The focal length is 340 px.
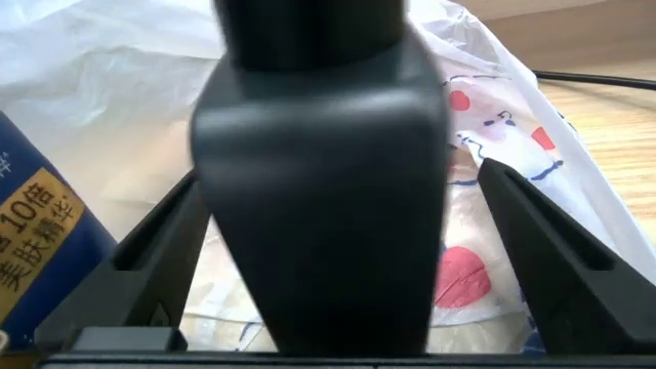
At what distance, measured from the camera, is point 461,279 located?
11.4 centimetres

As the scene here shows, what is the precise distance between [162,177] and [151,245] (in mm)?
114

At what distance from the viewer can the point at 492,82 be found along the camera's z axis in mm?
133

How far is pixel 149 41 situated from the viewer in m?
0.163

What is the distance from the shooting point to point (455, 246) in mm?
124

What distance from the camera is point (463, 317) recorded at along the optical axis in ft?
0.344

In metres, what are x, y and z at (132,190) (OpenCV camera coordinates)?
(-0.104, 0.004, 0.178)

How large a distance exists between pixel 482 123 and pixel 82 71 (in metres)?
0.177

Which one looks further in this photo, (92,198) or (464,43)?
(92,198)

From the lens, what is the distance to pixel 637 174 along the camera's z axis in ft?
0.441

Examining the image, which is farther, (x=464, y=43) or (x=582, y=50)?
(x=582, y=50)

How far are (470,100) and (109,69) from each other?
168mm

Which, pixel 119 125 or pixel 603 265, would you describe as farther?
pixel 119 125

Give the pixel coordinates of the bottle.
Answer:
[323, 185]

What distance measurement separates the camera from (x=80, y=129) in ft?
0.535

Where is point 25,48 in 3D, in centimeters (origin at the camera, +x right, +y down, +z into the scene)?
(-11.7, -5.2, 12.9)

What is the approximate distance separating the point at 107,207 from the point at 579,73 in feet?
0.922

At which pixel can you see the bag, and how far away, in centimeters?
[534, 123], 11.8 centimeters

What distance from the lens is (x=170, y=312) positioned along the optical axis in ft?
0.271
